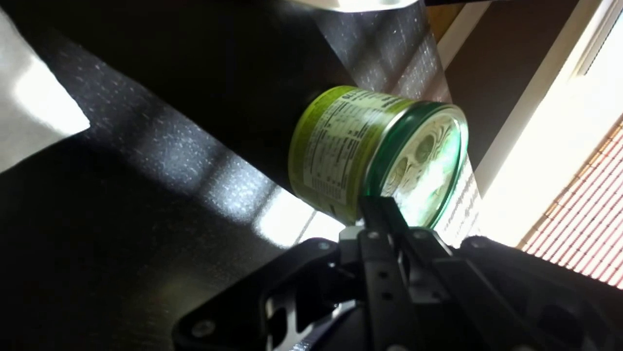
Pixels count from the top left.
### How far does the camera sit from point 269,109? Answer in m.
Approx. 0.197 m.

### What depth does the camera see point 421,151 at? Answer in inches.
Approx. 7.4 in.

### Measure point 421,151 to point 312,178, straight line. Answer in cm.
Approx. 6.1 cm.

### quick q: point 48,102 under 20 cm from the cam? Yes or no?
Yes.

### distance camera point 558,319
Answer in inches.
Approx. 3.9 in.

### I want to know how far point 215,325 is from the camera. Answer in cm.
Approx. 8.5 cm.

